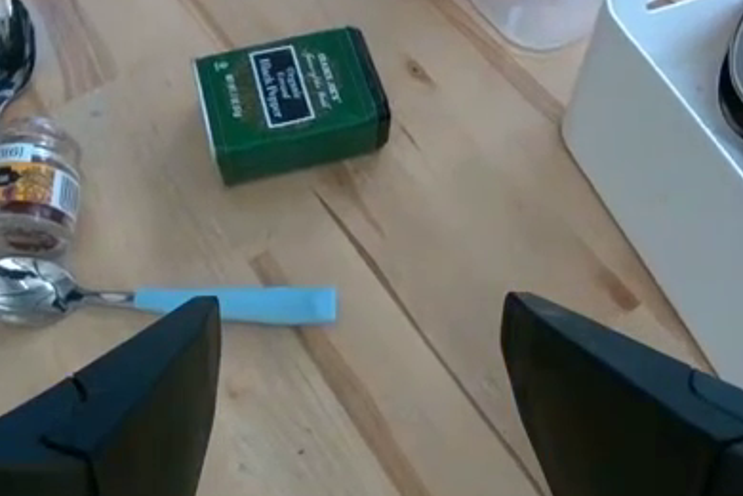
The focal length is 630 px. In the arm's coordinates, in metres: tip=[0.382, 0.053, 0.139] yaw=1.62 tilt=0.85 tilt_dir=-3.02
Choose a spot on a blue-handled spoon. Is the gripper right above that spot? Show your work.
Blue-handled spoon: at (153, 292)
Spot straight below the gripper: (380, 452)
Offset right in the image ≈ -0.093 m
Offset up in the image ≈ 0.064 m
Image right, in the arm's axes = (cos(yaw), sin(yaw)) = (cos(1.62), sin(1.62)) = (-0.049, 0.999)
Image up, in the arm's axes = (-sin(yaw), cos(yaw)) = (-0.999, -0.049)
Move = offset right * image right + offset up * image up = -0.093 * (-0.049, 0.999) + 0.064 * (-0.999, -0.049) = (-0.059, -0.096) m
Target = tip + move = (0.382, 0.053) + (-0.059, -0.096) = (0.323, -0.043) m
Distance to move = sqrt((-0.059)^2 + (-0.096)^2) = 0.113 m
Lined up (within 0.02 m)? 0.113 >= 0.02, so no
